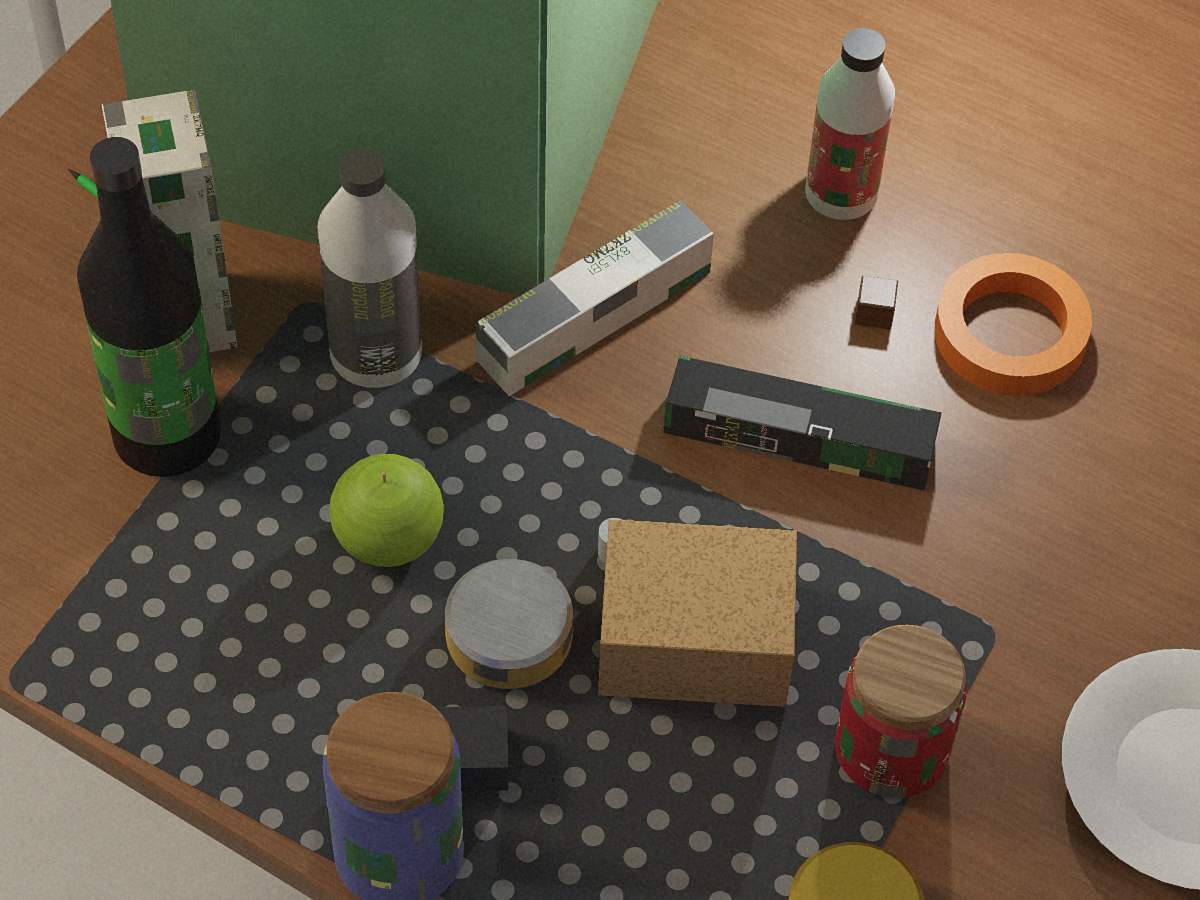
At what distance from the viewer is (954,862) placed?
176.7cm

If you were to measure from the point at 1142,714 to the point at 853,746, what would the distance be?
209 millimetres

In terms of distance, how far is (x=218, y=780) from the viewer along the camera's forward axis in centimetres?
178.6

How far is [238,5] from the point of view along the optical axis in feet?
6.03

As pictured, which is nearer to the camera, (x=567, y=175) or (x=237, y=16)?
(x=237, y=16)

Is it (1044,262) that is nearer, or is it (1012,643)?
(1012,643)

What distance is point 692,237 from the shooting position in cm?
198.5

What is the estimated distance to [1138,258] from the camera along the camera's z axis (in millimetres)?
2046

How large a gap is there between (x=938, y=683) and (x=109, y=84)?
830mm

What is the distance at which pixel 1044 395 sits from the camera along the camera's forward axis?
197.4 centimetres

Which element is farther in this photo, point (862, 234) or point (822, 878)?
point (862, 234)

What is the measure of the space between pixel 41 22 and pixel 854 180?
3.879ft

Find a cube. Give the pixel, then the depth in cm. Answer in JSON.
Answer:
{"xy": [876, 302], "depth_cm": 198.3}

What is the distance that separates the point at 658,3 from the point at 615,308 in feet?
1.07

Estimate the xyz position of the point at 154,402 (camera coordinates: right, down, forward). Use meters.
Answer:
(-0.298, -0.032, 1.841)

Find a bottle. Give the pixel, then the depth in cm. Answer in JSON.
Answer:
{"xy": [146, 325], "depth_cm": 177.1}

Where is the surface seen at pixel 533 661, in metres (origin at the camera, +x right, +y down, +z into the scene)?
(-0.044, 0.139, 1.804)

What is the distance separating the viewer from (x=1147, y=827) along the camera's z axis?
5.835 feet

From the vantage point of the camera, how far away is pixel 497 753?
1.76m
